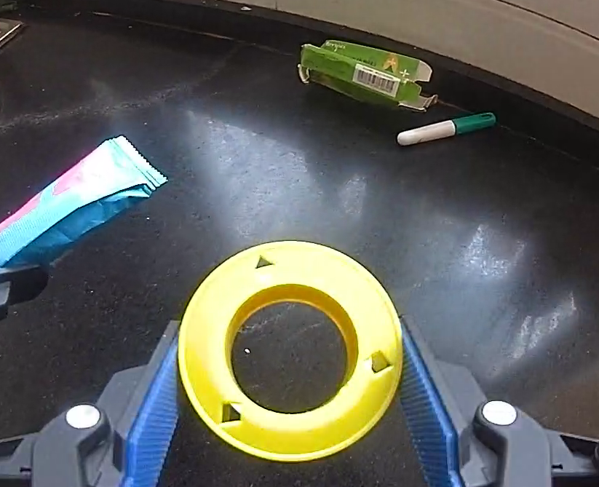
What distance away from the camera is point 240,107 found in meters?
0.397

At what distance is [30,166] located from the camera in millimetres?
374

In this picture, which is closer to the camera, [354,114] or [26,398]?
[26,398]

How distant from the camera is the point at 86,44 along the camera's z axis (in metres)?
0.488

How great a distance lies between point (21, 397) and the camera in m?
0.258

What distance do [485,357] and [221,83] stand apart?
341 mm

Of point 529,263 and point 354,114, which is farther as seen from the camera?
point 354,114

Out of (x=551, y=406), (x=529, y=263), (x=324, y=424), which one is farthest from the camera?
(x=529, y=263)

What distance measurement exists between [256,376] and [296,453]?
0.580 ft

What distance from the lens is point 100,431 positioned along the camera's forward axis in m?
0.068

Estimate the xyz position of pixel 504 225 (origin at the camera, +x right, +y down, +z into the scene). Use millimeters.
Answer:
(158, -13, 319)

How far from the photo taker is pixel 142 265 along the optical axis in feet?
1.026

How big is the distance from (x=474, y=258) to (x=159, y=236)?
232mm

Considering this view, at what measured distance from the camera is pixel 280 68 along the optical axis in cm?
42.7

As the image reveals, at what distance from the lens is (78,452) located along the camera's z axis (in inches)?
2.46

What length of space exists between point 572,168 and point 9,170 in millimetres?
534

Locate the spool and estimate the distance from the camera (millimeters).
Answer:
(286, 347), 278 millimeters

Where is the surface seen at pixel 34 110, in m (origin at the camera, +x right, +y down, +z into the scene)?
(-0.296, -0.145, 0.420)

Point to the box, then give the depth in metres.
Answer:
(366,74), 0.350 metres
